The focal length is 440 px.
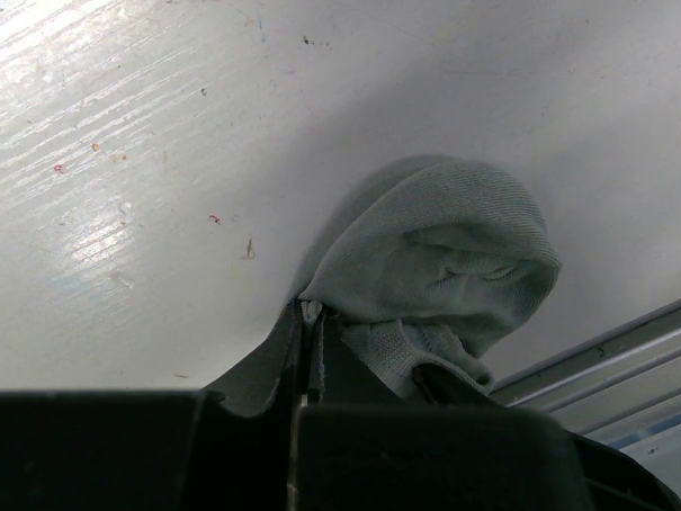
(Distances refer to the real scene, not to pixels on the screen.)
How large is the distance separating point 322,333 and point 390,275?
1.49 inches

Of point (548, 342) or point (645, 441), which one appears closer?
point (548, 342)

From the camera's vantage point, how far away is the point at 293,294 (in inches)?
5.96

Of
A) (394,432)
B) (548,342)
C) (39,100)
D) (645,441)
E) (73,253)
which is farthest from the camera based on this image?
(645,441)

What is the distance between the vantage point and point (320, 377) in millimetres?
86

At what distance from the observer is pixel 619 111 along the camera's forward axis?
138 millimetres

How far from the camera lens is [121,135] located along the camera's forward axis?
0.117 m

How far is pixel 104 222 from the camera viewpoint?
0.419ft

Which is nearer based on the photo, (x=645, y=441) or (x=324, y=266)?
(x=324, y=266)

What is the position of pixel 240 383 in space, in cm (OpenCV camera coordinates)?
(-1.9, 2.4, 8.1)

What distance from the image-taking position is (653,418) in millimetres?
219

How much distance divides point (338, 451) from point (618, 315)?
0.192 metres

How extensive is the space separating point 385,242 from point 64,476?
111mm

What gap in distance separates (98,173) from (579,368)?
201 millimetres

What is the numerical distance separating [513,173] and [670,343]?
0.123m

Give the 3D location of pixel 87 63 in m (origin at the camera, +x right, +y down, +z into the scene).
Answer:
(-0.063, -0.047, 0.107)

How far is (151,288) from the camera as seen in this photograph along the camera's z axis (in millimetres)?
141

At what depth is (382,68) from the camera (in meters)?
0.120

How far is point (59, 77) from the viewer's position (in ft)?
0.354

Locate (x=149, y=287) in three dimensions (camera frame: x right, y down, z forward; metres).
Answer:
(-0.062, 0.010, 0.141)

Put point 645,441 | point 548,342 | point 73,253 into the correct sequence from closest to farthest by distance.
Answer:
point 73,253 → point 548,342 → point 645,441

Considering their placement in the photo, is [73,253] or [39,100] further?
[73,253]

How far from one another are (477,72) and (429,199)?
0.038 metres
